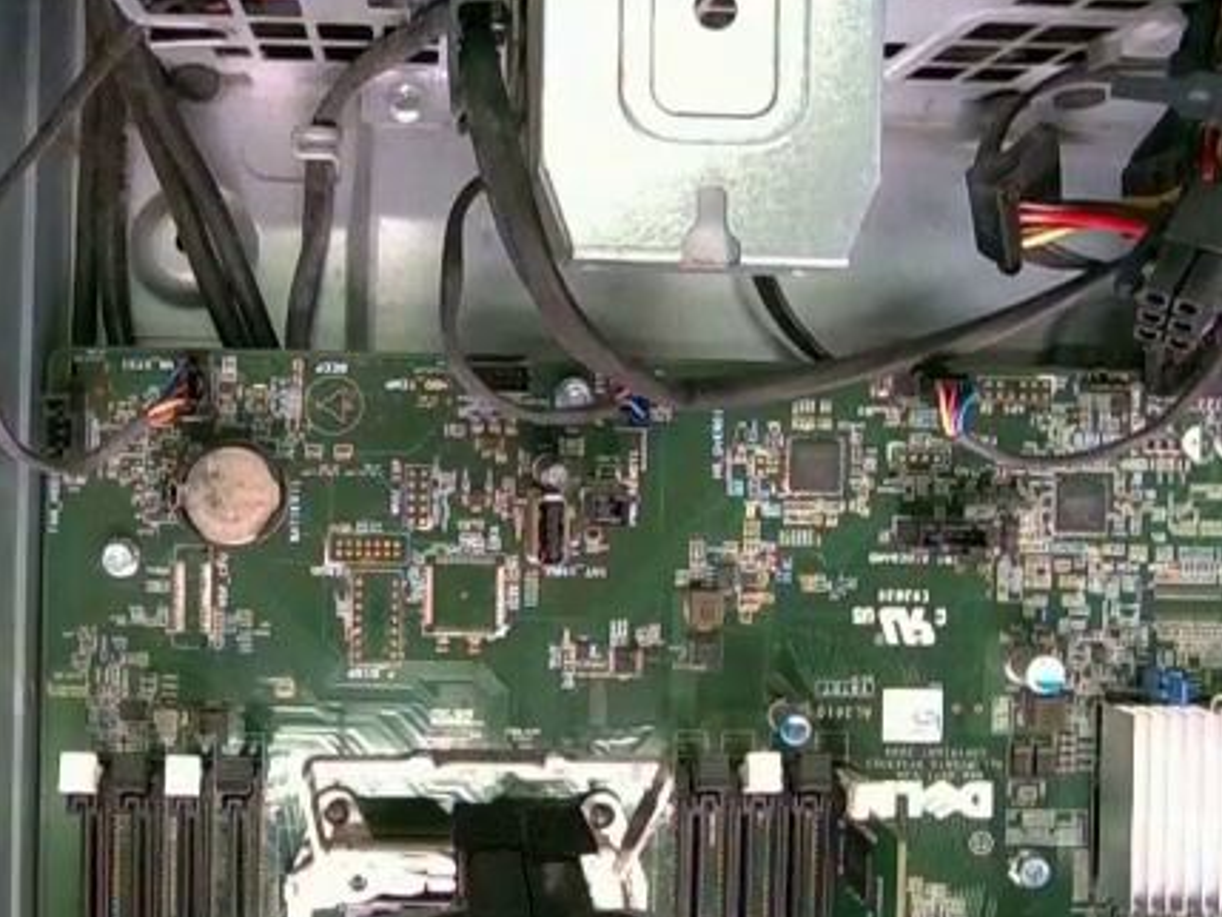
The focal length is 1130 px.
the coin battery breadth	0.8 inches.
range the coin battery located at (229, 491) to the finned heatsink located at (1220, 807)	8.5 inches.
